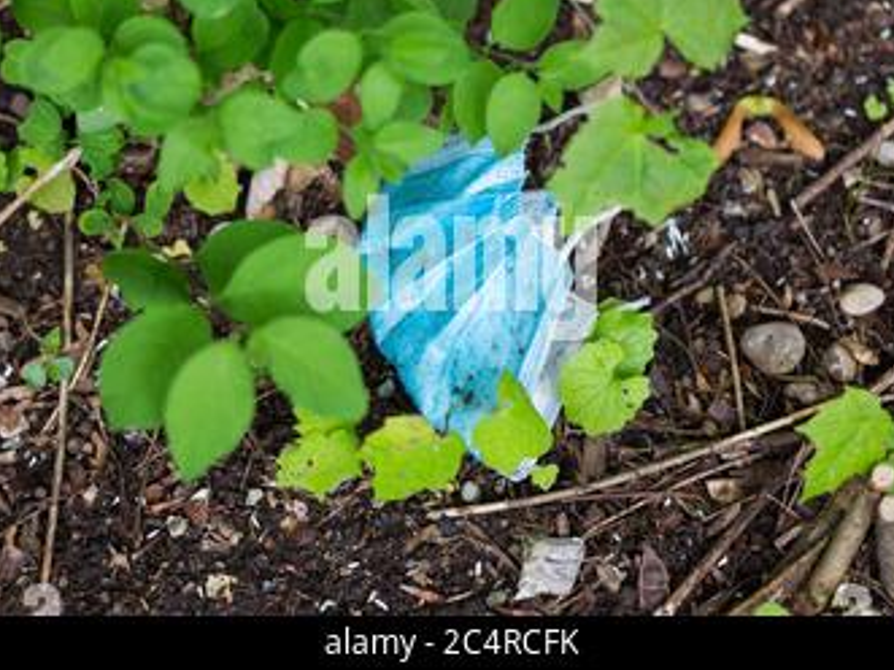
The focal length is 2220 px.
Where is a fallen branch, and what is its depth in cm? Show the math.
Pixel: (627, 474)
Edges: (428, 517), (817, 411)
Apparent size = sqrt((817 - 428)^2 + (517 - 411)^2) = 403 px
Physical size: about 18.6 cm
Distance = focal length * physical size / apparent size = 2220 * 18.6 / 403 = 102.5 cm
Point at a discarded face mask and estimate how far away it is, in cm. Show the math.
Pixel: (471, 285)
Edges: (449, 144), (514, 476)
Apparent size = sqrt((514 - 449)^2 + (476 - 144)^2) = 338 px
Physical size: about 15.4 cm
Distance = focal length * physical size / apparent size = 2220 * 15.4 / 338 = 101.1 cm
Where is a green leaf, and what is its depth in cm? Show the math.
Pixel: (630, 166)
Edges: (555, 174), (714, 166)
Apparent size = sqrt((714 - 555)^2 + (174 - 166)^2) = 159 px
Physical size: about 5.8 cm
Distance = focal length * physical size / apparent size = 2220 * 5.8 / 159 = 81.0 cm
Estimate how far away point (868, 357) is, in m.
1.049
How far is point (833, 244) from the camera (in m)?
1.064
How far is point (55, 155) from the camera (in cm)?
102.7
